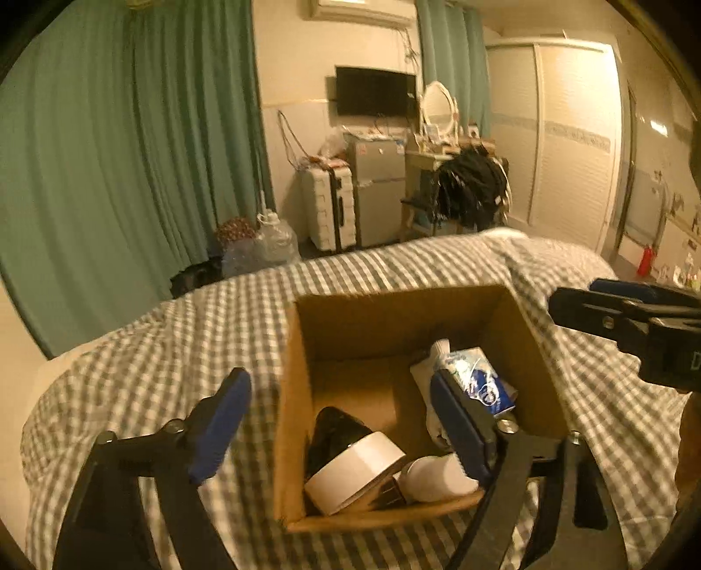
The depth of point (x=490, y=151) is 1.82 meters.
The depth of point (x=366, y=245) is 2.03 meters.
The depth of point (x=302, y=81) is 1.53 meters.
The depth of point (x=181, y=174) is 1.62 meters.
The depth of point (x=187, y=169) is 1.64 meters.
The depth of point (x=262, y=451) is 0.23 meters.
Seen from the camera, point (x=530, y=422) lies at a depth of 0.19 meters.
